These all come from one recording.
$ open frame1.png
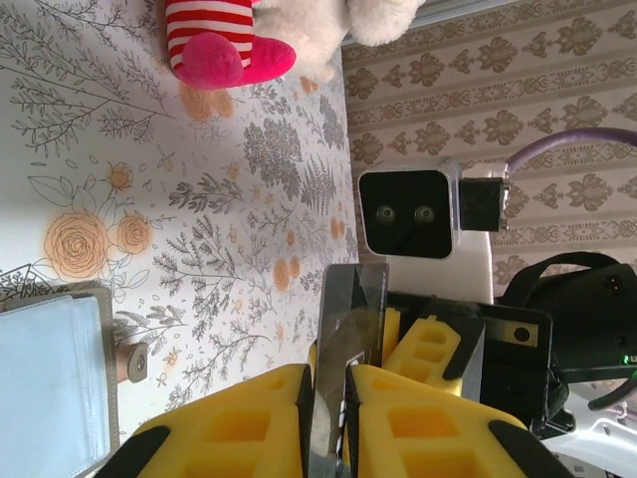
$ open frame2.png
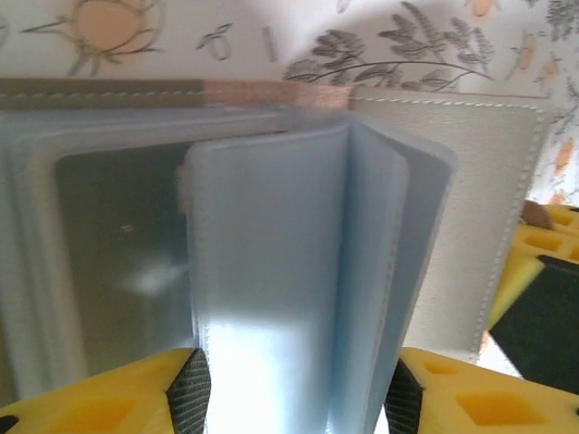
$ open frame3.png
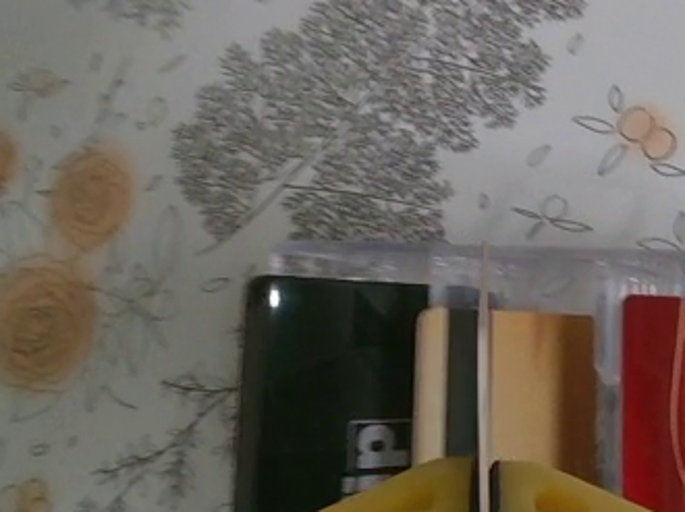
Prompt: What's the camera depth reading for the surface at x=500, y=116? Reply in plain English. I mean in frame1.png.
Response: The camera is 73.7 centimeters from the surface at x=500, y=116.

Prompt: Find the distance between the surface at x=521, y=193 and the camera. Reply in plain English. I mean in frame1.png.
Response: The surface at x=521, y=193 sits about 72.6 centimeters away.

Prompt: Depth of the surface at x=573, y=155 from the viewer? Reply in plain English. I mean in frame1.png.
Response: 69.2 centimeters, roughly.

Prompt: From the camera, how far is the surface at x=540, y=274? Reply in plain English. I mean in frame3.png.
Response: 16.5 centimeters or so.

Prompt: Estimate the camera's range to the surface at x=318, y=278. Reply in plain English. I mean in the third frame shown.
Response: Roughly 16.8 centimeters from the viewpoint.

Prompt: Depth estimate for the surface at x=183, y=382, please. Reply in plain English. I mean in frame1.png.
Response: 29.8 centimeters from the camera.

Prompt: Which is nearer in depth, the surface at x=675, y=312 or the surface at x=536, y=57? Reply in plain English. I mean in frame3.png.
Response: That would be the surface at x=675, y=312.

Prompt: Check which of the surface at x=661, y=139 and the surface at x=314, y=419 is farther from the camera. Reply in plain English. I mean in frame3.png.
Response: the surface at x=661, y=139

